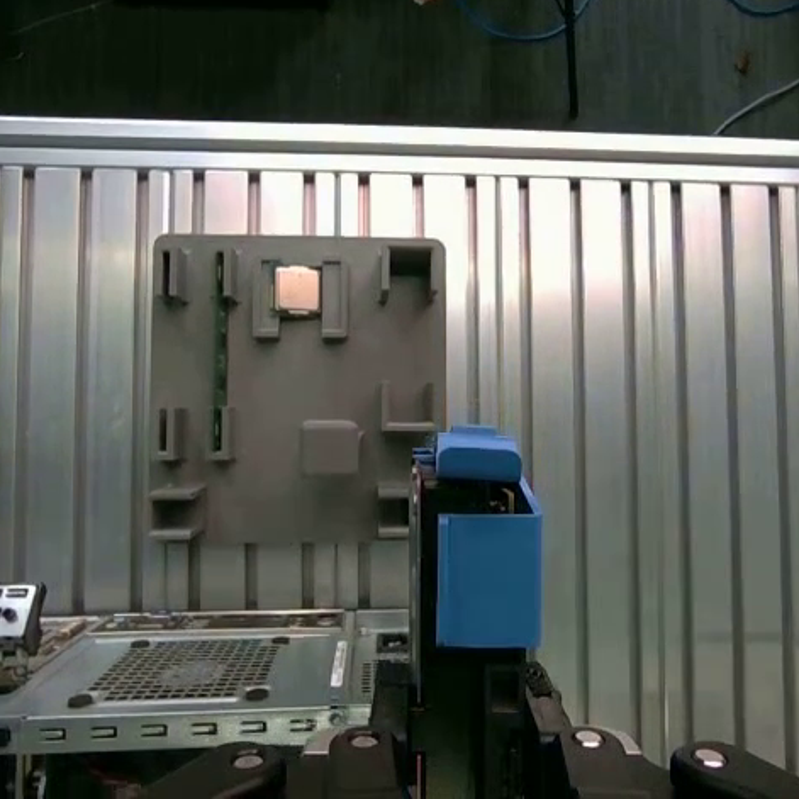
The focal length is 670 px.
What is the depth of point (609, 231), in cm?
50.4
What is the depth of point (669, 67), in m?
1.365
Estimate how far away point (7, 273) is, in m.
0.464
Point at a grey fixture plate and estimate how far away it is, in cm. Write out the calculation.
Pixel: (299, 345)
Edges: (295, 541), (300, 237)
Span in pixels = √((300 - 295)² + (541 - 237)²) = 304 px
Real span ≈ 21.4 cm
Distance from the camera = focal length × real span / span in pixels = 670 × 21.4 / 304 = 47.2 cm
